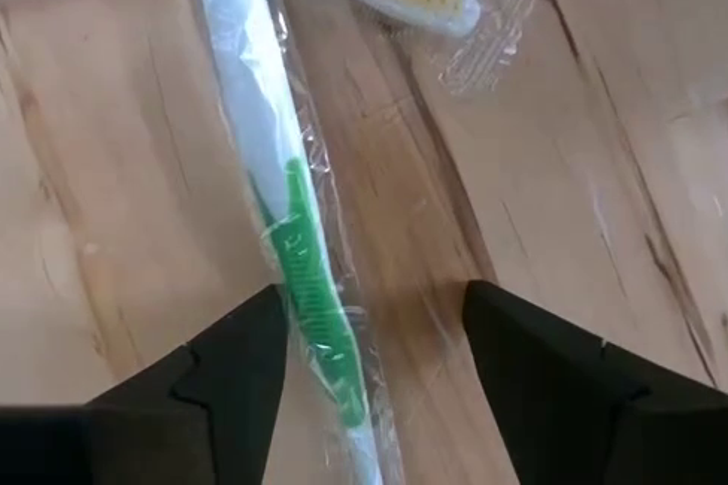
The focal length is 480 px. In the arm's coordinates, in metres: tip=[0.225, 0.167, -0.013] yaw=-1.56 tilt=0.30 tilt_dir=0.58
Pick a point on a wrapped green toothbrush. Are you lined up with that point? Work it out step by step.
Wrapped green toothbrush: at (302, 261)
Spot straight below the gripper: (386, 299)
Gap right in the picture ≈ -0.017 m
Gap up in the picture ≈ 0.010 m
Picture right, in the arm's axes = (cos(yaw), sin(yaw)) = (cos(-1.56), sin(-1.56)) = (0.011, -1.000)
Picture up, in the arm's axes = (-sin(yaw), cos(yaw)) = (1.000, 0.011)
Move = gap right × picture right + gap up × picture up = -0.017 × (0.011, -1.000) + 0.010 × (1.000, 0.011) = (0.010, 0.017) m
Target = tip + move = (0.225, 0.167) + (0.010, 0.017) = (0.235, 0.184) m
Length of the move = √(0.010² + 0.017²) = 0.01972 m
Lined up (within 0.02 m)? 0.01972 < 0.02, so yes
